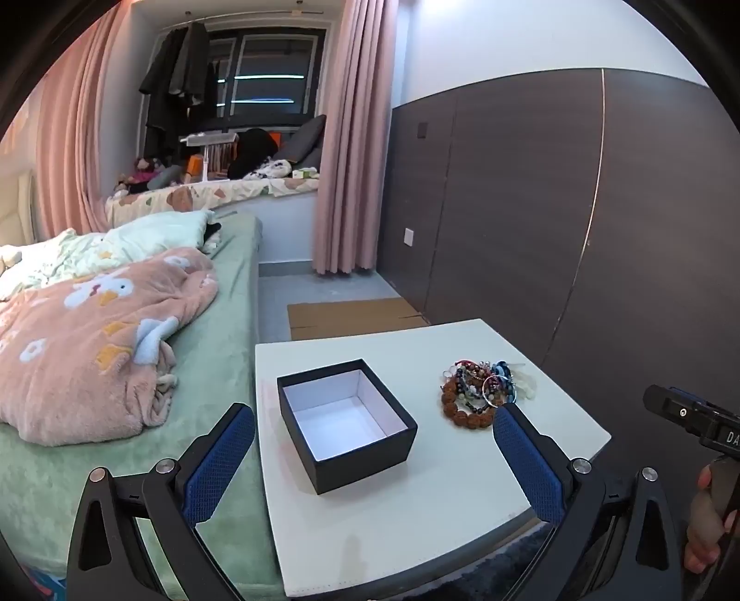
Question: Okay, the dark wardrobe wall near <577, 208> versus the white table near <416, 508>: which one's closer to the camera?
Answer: white table

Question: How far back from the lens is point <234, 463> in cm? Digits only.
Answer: 8.2

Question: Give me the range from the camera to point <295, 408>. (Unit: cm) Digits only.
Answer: 31.4

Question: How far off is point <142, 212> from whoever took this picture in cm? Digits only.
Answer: 126.9

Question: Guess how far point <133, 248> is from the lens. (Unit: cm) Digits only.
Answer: 62.6

